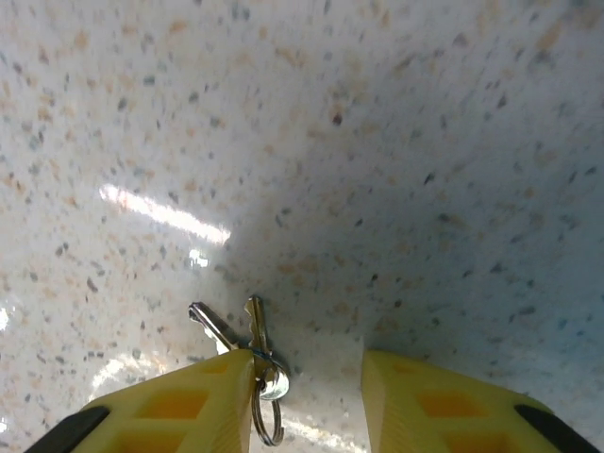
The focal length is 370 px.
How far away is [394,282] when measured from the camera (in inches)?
3.28

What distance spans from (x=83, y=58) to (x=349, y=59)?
0.182 ft

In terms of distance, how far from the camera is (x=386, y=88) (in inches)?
2.76

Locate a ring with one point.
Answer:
(257, 412)

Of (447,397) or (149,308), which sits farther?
(149,308)

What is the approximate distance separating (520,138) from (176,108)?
0.226ft

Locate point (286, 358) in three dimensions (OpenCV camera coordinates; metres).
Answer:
(-0.004, 0.033, 0.095)

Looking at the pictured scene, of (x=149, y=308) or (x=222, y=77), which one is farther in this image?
(x=149, y=308)

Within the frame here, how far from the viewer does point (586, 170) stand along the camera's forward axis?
70 millimetres

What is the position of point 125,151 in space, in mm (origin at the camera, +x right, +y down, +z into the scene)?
(-40, -18, 82)

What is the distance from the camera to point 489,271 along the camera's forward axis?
3.12 inches

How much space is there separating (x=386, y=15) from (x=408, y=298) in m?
0.058

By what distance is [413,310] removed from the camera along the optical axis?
85 mm

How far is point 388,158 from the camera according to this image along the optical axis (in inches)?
2.93

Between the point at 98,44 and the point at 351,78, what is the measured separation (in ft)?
0.172

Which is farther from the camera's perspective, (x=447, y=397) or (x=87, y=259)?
(x=87, y=259)

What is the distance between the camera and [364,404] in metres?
0.091

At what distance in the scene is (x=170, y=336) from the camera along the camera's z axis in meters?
0.098
